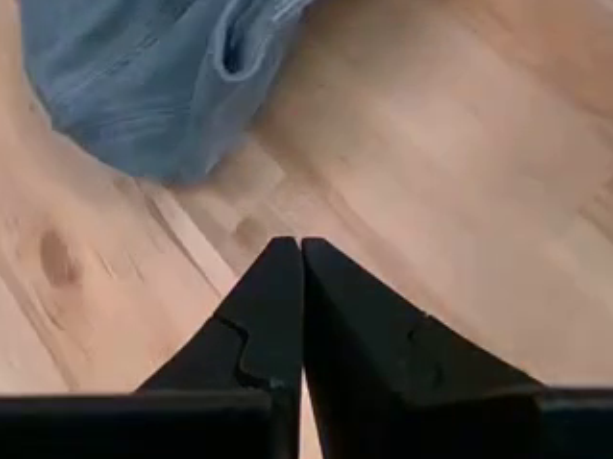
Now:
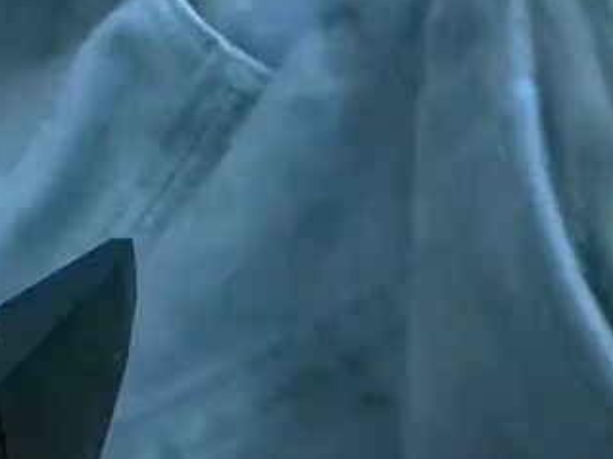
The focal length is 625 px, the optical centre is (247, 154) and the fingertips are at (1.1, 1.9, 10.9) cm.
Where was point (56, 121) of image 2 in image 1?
out of view
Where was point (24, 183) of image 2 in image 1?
[92, 17]
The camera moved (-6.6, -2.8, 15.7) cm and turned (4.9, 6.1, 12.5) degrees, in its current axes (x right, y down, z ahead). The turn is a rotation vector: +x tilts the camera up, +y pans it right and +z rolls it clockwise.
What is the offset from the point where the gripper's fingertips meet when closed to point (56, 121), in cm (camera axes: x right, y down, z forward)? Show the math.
Same point in image 1: out of view, so can't triangulate
Depth: about 13.9 cm
Right of the camera = (x - centre x) * depth / focal length = (56 - 247) * 13.9 / 625 = -4.2 cm
Down from the camera = (y - centre y) * depth / focal length = (121 - 154) * 13.9 / 625 = -0.7 cm
From the fingertips = (right, down, depth) - fingertips = (-4.2, -0.7, 13.9) - (1.1, 1.9, 10.9) = (-5.3, -2.6, 3.0) cm
Between the fingers? no
